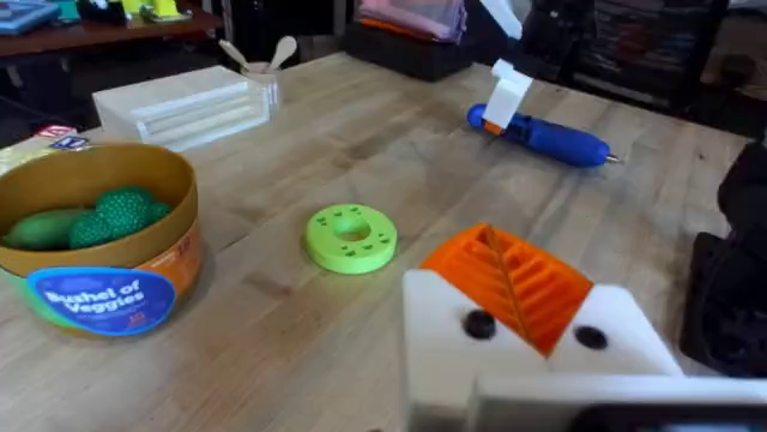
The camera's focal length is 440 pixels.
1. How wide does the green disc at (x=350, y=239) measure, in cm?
8.6 cm
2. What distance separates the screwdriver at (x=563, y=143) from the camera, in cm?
59.7 cm
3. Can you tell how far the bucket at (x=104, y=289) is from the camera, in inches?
11.0 in
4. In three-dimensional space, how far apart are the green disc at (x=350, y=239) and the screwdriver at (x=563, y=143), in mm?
349 mm
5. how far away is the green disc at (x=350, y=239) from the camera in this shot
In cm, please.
43.1 cm
